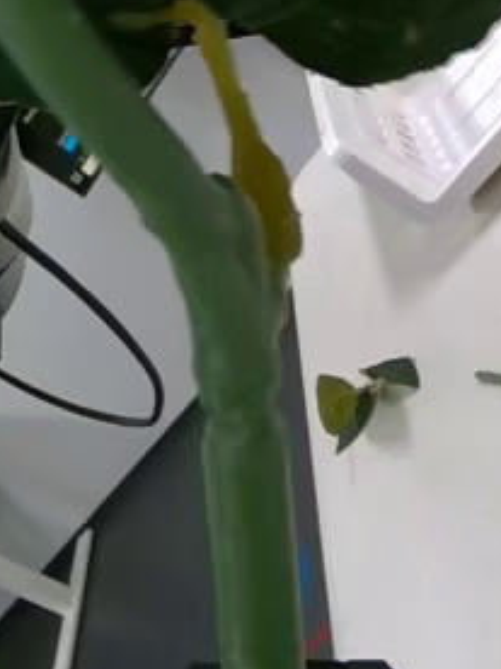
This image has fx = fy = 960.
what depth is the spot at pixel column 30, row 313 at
The spot at pixel column 30, row 313 appears at a camera distance of 9.3 feet.
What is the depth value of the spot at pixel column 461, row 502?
The spot at pixel column 461, row 502 is at a depth of 1.9 feet.
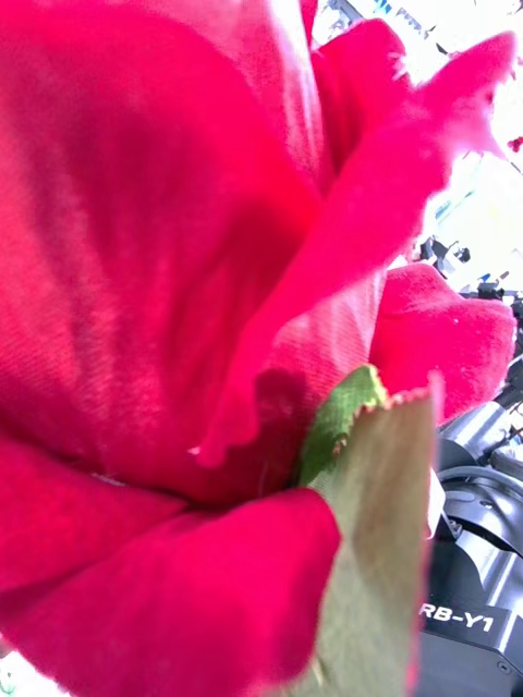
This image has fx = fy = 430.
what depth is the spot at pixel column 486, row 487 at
The spot at pixel column 486, row 487 appears at a camera distance of 0.8 feet.
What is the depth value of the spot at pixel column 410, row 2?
The spot at pixel column 410, row 2 is at a depth of 14.0 feet.
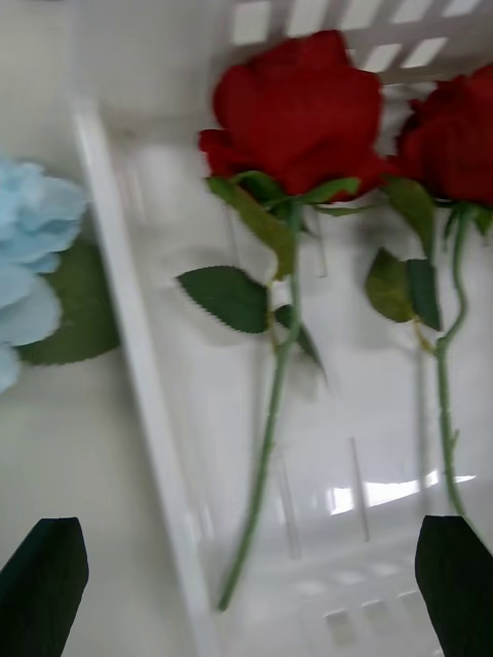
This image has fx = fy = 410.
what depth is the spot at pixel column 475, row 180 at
The spot at pixel column 475, row 180 appears at a camera distance of 0.6 feet.
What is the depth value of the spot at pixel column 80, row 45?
The spot at pixel column 80, row 45 is at a depth of 0.5 feet.
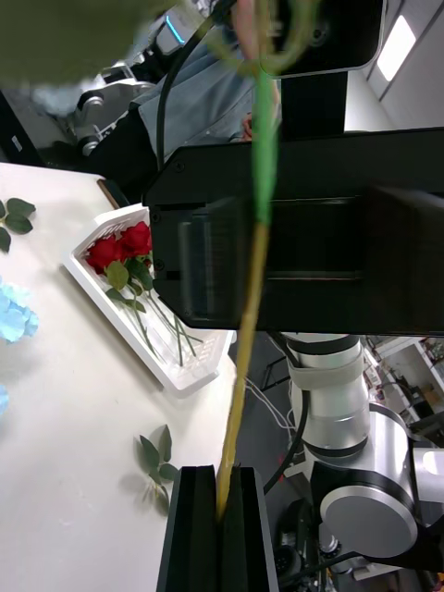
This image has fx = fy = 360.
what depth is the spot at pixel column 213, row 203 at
The spot at pixel column 213, row 203 appears at a camera distance of 0.4 feet.
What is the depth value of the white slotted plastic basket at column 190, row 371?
The white slotted plastic basket at column 190, row 371 is at a depth of 2.5 feet.
